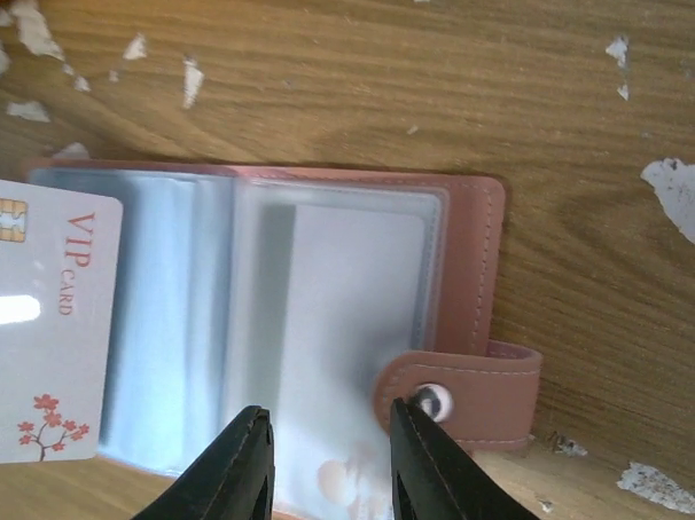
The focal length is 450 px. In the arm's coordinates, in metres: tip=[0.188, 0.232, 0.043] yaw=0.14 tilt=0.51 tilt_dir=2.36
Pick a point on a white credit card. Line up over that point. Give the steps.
White credit card: at (38, 245)
Spot straight below the gripper: (361, 394)
Gap right in the image ≈ -0.085 m
Gap up in the image ≈ 0.040 m
Image right, in the arm's axes = (cos(yaw), sin(yaw)) = (cos(0.14), sin(0.14)) = (0.990, 0.140)
Image up, in the arm's axes = (-sin(yaw), cos(yaw)) = (-0.140, 0.990)
Move = gap right × image right + gap up × image up = -0.085 × (0.990, 0.140) + 0.040 × (-0.140, 0.990) = (-0.090, 0.028) m
Target = tip + move = (0.188, 0.232) + (-0.090, 0.028) = (0.098, 0.260) m
Distance to move = √((-0.090)² + 0.028²) = 0.094 m
Lined up to begin with (within 0.02 m)? 0.094 ≥ 0.02, so no
